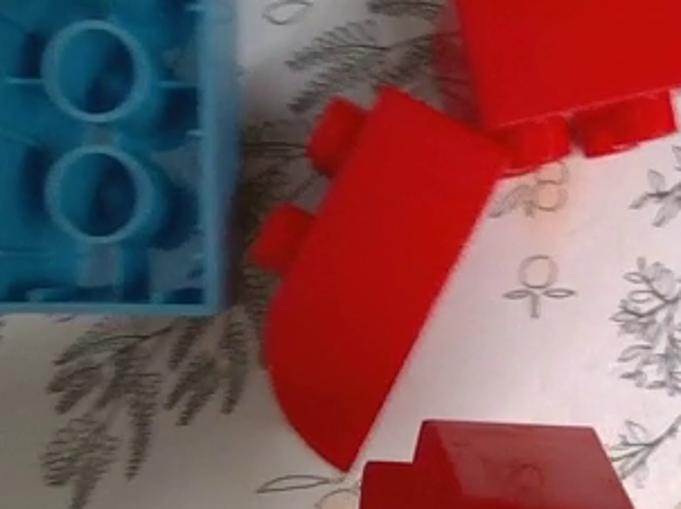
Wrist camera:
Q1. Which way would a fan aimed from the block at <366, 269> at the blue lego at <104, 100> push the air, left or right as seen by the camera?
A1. left

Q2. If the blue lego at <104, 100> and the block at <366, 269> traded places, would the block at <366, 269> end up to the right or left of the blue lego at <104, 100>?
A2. left

